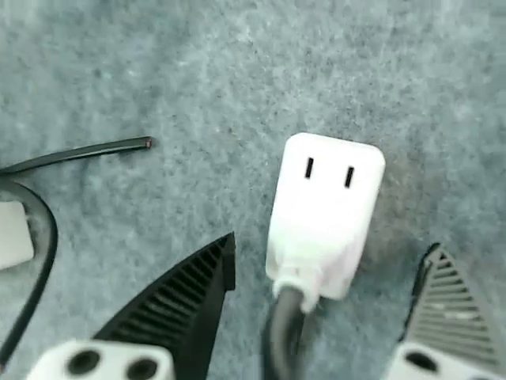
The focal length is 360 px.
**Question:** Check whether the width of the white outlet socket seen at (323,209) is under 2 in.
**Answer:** Yes

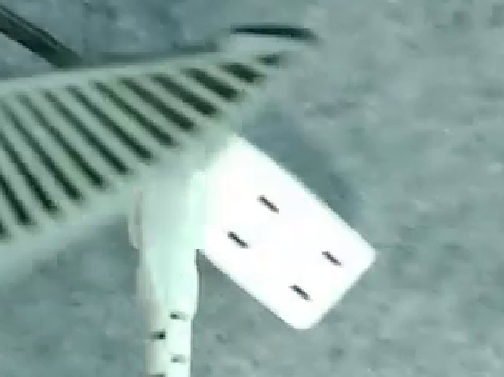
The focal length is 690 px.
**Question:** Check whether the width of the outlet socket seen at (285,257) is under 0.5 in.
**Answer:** No

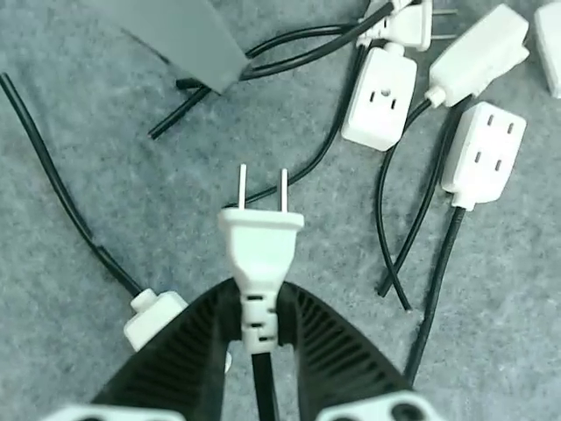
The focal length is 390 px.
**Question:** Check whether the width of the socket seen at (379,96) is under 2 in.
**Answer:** Yes

